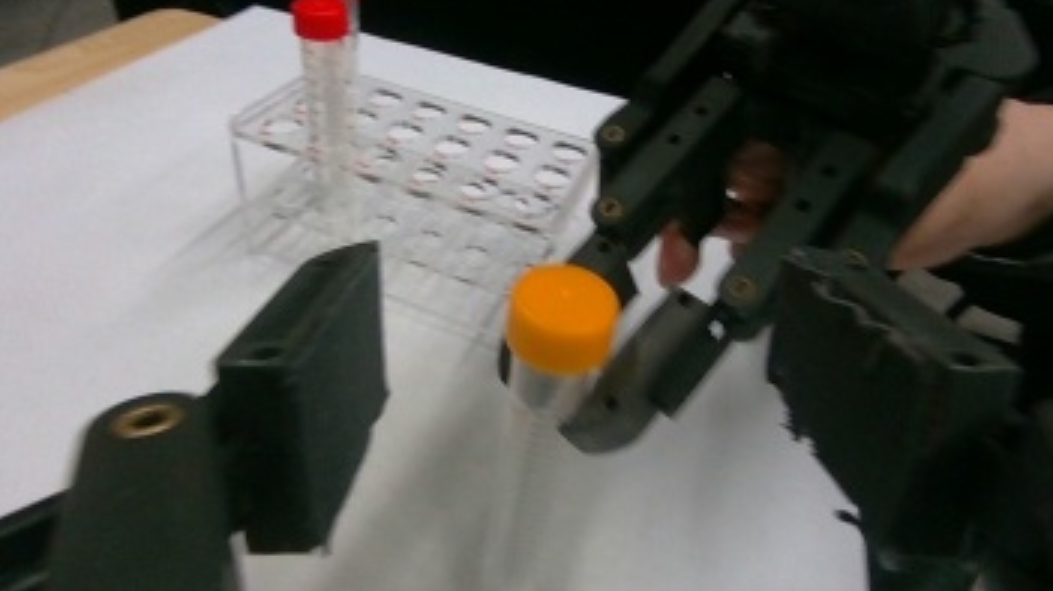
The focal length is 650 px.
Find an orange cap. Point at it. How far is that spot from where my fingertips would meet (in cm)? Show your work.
Where the fingertips would meet: at (577, 279), depth ≈ 11.2 cm
Orange cap: at (565, 304), depth ≈ 12.8 cm
Forward = object depth − fingertip depth = 12.8 − 11.2 = 1.6 cm
Right of the fingertips ≈ -0.1 cm
Down from the fingertips ≈ 0.5 cm
Distance = √(forward² + right² + down²) = √(1.6² + (-0.1)² + 0.5²) = 1.7 cm
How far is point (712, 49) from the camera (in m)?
0.173
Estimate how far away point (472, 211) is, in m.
0.262
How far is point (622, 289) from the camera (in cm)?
17.0
